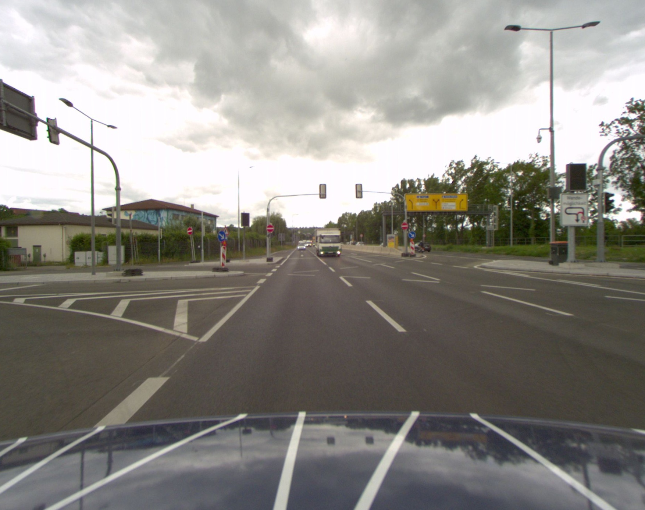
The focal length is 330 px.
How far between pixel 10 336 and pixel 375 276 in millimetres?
12497

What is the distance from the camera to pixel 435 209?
4885cm

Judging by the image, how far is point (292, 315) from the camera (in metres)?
7.67

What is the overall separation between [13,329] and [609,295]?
1445 cm

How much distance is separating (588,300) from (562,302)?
2.15 ft

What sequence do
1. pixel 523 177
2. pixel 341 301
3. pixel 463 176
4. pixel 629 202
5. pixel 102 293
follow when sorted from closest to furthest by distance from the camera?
pixel 341 301
pixel 102 293
pixel 629 202
pixel 523 177
pixel 463 176

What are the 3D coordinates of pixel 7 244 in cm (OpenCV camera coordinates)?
(-3165, -105, 3155)

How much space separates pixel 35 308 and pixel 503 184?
194 ft

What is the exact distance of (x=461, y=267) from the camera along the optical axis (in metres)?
18.5

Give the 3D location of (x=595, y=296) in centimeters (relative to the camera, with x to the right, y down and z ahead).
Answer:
(705, 106, 921)

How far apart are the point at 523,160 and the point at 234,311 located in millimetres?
59872

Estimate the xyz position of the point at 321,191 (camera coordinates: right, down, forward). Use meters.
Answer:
(-0.20, -5.68, 29.59)

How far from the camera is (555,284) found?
1156 centimetres

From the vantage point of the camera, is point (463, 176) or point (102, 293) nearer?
point (102, 293)

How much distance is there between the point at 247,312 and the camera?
8149mm

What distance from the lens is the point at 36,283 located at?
14.4m

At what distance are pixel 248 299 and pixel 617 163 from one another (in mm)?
42811

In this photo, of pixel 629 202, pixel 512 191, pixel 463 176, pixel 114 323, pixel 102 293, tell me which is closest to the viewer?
pixel 114 323

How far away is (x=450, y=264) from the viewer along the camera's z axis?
69.3ft

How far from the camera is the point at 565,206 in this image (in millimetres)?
14213

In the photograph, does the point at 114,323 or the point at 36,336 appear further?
the point at 114,323

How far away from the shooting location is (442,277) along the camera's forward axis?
564 inches
